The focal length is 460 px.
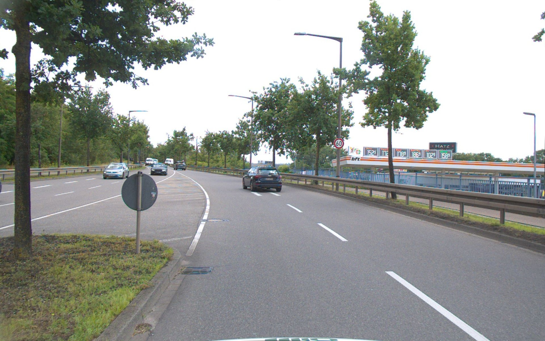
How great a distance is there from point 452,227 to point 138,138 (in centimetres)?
6963

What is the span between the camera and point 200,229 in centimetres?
1182

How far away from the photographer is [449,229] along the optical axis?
1167 cm

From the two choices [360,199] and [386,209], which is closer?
[386,209]

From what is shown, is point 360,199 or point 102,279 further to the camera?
point 360,199

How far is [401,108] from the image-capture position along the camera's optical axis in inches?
704

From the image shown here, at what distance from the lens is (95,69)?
8.44 metres

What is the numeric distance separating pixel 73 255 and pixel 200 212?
337 inches

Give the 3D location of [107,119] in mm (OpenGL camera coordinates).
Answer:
(-19370, 5213, -52281)

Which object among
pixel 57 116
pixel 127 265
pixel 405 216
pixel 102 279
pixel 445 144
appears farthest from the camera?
pixel 445 144

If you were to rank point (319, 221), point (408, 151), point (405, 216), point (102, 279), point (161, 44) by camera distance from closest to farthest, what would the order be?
point (102, 279)
point (161, 44)
point (319, 221)
point (405, 216)
point (408, 151)

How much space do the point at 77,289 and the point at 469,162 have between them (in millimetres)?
51736

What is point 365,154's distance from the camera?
5119 cm

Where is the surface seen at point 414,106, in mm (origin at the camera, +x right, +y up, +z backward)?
(5997, 2564, -20026)

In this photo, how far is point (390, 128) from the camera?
60.5ft

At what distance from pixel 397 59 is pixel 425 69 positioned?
2749mm

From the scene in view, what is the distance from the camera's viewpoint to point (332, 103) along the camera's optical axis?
30.7 metres

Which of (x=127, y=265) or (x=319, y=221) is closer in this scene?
(x=127, y=265)

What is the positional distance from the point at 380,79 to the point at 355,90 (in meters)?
1.22

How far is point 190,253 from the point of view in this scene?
28.7 feet

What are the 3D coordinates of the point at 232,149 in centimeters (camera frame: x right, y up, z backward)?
(-668, 271, -6972)

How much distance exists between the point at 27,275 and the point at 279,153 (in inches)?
1615

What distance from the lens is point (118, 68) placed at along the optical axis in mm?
7502
